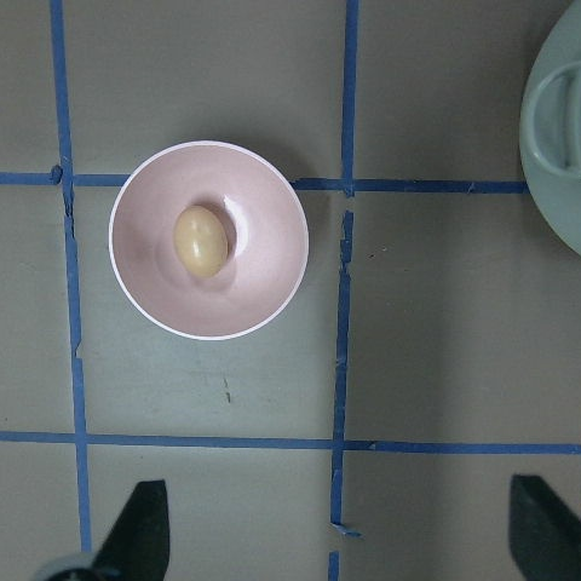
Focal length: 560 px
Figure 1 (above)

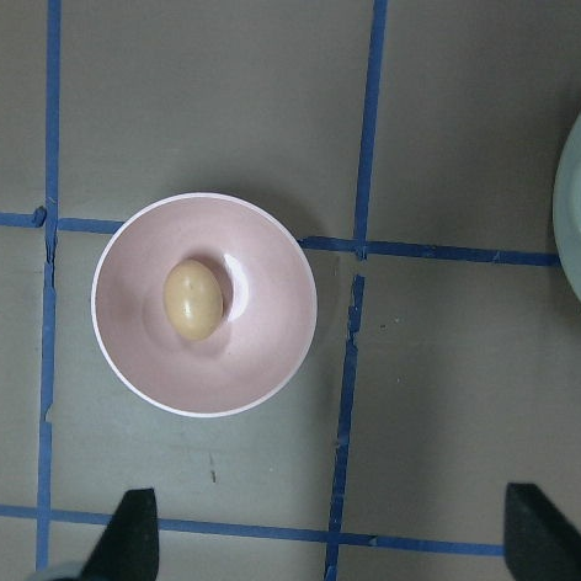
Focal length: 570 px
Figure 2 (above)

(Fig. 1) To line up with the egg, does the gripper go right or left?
left
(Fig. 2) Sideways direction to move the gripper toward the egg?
left
